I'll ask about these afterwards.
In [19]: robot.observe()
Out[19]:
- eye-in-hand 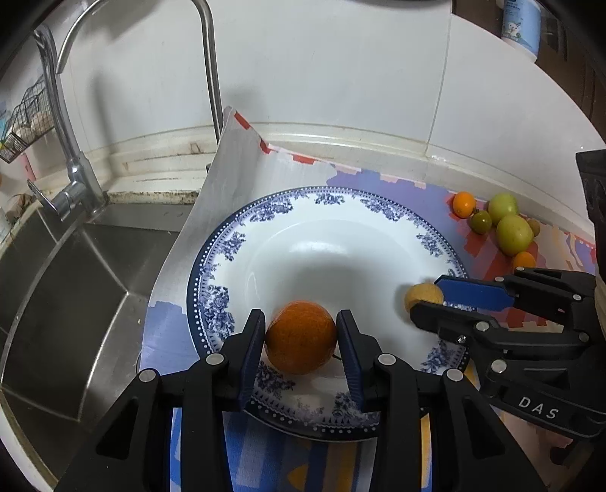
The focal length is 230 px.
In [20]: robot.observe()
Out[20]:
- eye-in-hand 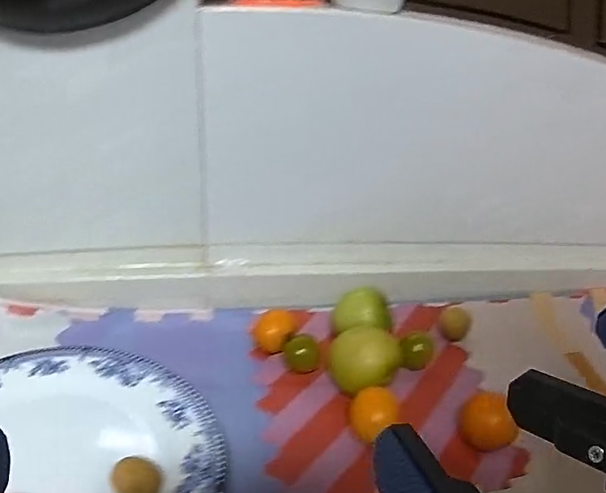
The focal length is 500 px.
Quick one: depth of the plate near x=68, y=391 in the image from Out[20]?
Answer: From where the picture was taken, the plate near x=68, y=391 in the image from Out[20] is about 30.6 cm away.
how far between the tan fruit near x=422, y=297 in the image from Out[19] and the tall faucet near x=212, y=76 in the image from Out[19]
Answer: Straight-line distance, the tan fruit near x=422, y=297 in the image from Out[19] to the tall faucet near x=212, y=76 in the image from Out[19]: 22.6 cm.
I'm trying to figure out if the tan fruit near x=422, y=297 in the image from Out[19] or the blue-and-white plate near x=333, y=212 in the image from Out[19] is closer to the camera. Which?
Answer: Between the blue-and-white plate near x=333, y=212 in the image from Out[19] and the tan fruit near x=422, y=297 in the image from Out[19], the nearer to the camera turns out to be the tan fruit.
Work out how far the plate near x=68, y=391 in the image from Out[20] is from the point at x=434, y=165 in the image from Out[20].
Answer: The estimated distance from the point at x=434, y=165 in the image from Out[20] to the plate near x=68, y=391 in the image from Out[20] is 33.2 cm.
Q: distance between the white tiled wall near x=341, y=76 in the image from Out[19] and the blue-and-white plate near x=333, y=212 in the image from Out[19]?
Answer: The white tiled wall near x=341, y=76 in the image from Out[19] and the blue-and-white plate near x=333, y=212 in the image from Out[19] are 15.8 cm apart.
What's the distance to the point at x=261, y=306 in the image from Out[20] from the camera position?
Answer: From where the picture was taken, the point at x=261, y=306 in the image from Out[20] is about 41.1 cm away.
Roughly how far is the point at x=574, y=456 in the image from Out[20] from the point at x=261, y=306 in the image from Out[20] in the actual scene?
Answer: The point at x=261, y=306 in the image from Out[20] lies at a distance from the point at x=574, y=456 in the image from Out[20] of about 32.0 cm.
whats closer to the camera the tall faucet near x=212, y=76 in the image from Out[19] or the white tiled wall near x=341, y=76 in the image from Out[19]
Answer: For the tall faucet near x=212, y=76 in the image from Out[19] versus the white tiled wall near x=341, y=76 in the image from Out[19], closer to the camera is the tall faucet.
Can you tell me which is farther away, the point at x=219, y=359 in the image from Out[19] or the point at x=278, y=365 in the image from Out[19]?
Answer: Looking at the point at x=219, y=359 in the image from Out[19] and the point at x=278, y=365 in the image from Out[19], the one further back is the point at x=278, y=365 in the image from Out[19].
